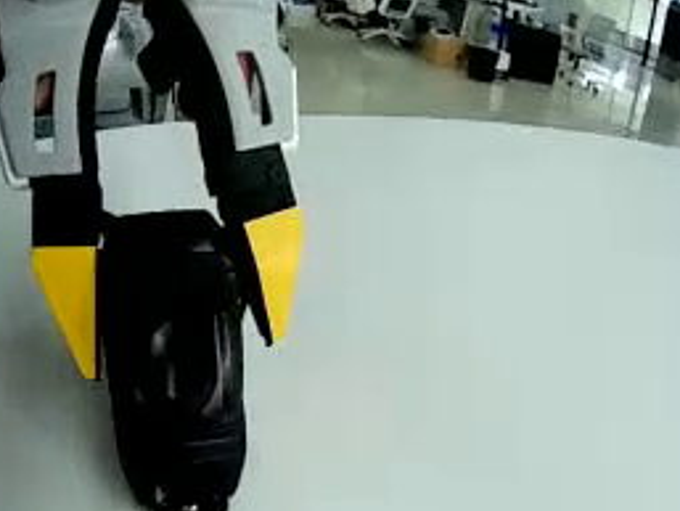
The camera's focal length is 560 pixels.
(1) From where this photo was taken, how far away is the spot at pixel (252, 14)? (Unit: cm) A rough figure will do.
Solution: 17 cm, roughly.
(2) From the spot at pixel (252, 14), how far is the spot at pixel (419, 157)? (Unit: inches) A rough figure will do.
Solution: approx 14 in
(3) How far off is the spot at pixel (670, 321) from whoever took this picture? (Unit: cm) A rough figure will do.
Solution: The camera is 35 cm from the spot at pixel (670, 321).
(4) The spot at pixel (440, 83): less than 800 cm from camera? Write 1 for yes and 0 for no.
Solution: 1
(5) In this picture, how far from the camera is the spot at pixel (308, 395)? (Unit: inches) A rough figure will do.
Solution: The spot at pixel (308, 395) sits about 9 in away.
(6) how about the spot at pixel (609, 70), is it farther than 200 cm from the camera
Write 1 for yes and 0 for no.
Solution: 1
